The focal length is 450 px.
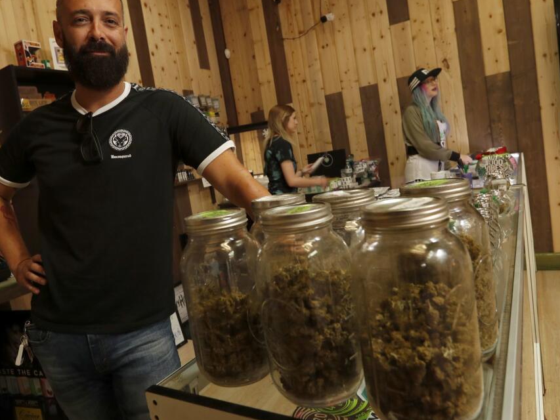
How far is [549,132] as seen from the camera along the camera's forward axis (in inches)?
159

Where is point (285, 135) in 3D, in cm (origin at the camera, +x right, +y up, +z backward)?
(4, 62, -374)

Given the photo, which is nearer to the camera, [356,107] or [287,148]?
[287,148]

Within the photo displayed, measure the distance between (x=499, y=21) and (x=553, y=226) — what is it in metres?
1.85

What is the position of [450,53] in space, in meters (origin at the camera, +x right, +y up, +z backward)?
(1.55, 1.44, -4.26)

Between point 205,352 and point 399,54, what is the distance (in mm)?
4349

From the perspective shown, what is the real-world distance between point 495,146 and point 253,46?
2.71m

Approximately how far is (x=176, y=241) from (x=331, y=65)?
96.5 inches

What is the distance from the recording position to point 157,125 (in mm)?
1205

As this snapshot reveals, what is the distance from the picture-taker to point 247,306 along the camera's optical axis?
64 centimetres

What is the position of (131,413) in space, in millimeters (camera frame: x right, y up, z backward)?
(-415, -568, -1213)

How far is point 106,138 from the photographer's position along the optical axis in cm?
117

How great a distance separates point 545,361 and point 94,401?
2.41 m

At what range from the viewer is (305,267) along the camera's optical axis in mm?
550

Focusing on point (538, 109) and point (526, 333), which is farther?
point (538, 109)

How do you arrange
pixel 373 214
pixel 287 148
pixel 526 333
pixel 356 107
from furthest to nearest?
1. pixel 356 107
2. pixel 287 148
3. pixel 526 333
4. pixel 373 214

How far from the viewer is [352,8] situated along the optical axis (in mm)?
4557

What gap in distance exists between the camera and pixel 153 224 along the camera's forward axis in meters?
1.20

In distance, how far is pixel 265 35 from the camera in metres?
5.01

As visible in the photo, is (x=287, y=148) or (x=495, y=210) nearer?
(x=495, y=210)

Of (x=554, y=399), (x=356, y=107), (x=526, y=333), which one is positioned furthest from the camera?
(x=356, y=107)

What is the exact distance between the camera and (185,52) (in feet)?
15.3

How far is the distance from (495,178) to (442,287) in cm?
201
